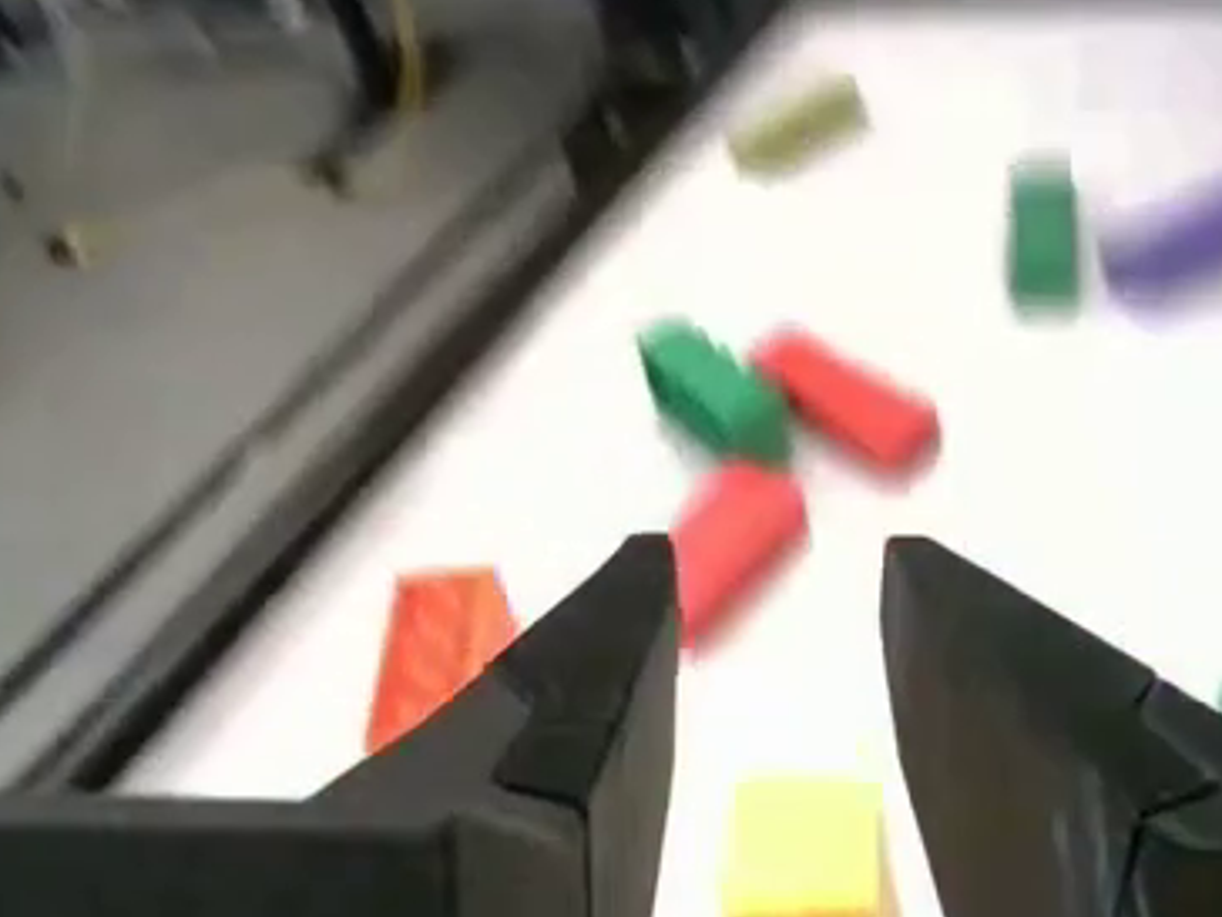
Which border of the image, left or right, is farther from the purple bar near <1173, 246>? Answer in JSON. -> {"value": "left"}
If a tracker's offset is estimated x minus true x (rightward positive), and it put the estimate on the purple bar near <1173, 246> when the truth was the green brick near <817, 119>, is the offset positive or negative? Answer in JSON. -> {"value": "positive"}
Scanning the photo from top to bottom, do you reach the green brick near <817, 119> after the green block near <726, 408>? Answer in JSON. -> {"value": "no"}
